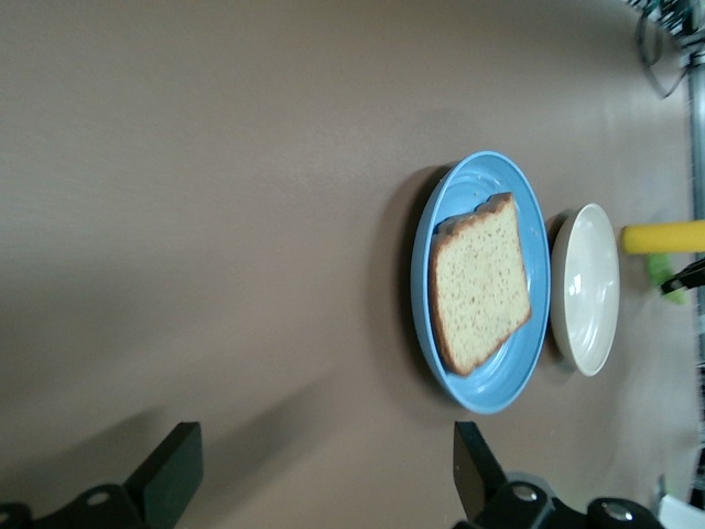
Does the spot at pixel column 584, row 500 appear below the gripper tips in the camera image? Yes.
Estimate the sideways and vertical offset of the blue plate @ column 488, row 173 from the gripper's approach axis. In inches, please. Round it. Move the gripper 5in to the right and 5in up.
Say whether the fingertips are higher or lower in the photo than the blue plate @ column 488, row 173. In the photo, the fingertips appear lower than the blue plate @ column 488, row 173.
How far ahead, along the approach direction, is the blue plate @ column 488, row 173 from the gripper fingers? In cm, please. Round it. Still 20cm.
